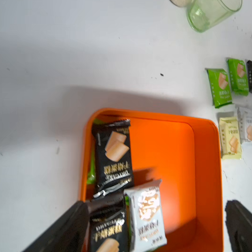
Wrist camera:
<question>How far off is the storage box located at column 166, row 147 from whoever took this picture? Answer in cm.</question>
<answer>Roughly 25.3 cm</answer>
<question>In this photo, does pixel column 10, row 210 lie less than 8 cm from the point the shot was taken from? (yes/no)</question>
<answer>No</answer>
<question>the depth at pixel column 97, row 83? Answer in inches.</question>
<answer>Roughly 9.2 in</answer>
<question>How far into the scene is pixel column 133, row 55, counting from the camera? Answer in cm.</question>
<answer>Roughly 25.3 cm</answer>
